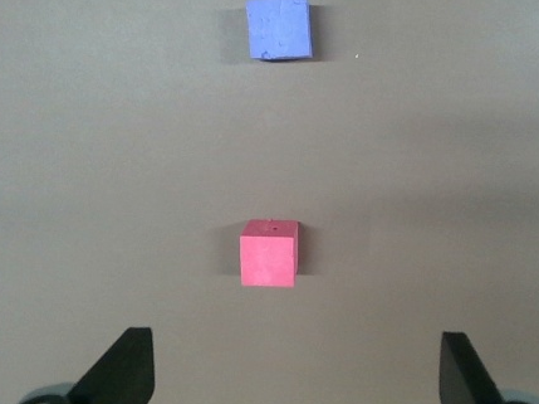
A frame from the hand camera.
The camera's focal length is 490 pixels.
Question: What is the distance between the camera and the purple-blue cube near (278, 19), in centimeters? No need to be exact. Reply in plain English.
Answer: Looks like 49 cm.

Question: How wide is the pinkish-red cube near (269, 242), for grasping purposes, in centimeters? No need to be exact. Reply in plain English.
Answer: Close to 6 cm.

